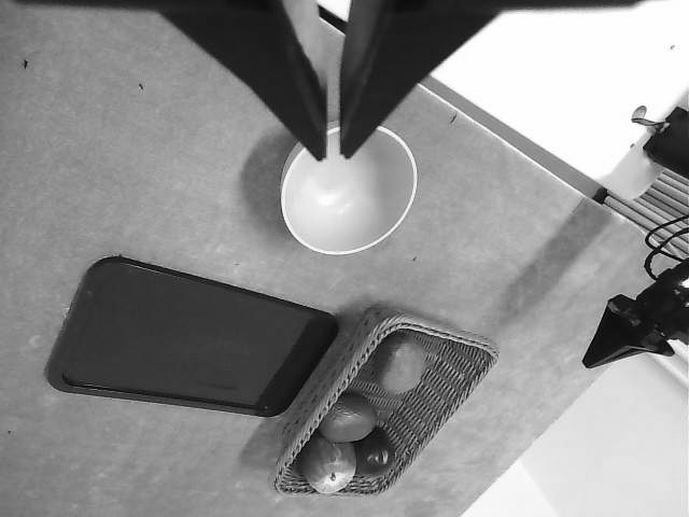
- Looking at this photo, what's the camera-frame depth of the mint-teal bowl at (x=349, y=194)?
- Roughly 459 mm from the viewpoint.
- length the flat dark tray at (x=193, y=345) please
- Somewhere around 268 mm.
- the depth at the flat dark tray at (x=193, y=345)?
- Around 503 mm.
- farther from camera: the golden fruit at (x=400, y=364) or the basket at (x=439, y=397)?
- Farther: the basket
